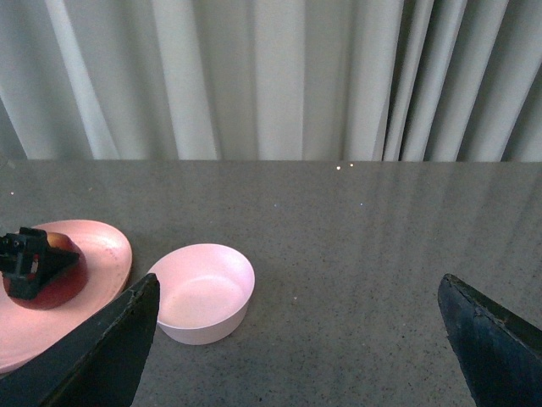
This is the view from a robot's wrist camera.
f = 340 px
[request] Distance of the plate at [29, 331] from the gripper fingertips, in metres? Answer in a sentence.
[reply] Measured from the fingertips, the plate at [29, 331] is 0.393 m away.
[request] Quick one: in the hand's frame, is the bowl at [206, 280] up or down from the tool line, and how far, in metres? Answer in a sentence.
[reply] The gripper's vertical error to the bowl at [206, 280], expressed in its own frame, is 0.226 m down.
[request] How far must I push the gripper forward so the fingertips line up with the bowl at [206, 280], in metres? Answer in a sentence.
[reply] The approach-axis offset between the TCP and the bowl at [206, 280] is 0.250 m.
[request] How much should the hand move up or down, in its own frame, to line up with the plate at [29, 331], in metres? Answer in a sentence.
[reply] In the gripper's frame, the vertical correction needed to align with the plate at [29, 331] is 0.228 m down.
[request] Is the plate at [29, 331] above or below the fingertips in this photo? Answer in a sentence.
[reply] In the photo, the plate at [29, 331] is below the fingertips.
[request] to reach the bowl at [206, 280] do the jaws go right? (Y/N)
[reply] N
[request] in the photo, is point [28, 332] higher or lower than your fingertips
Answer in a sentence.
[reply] Point [28, 332] is lower in the photo.
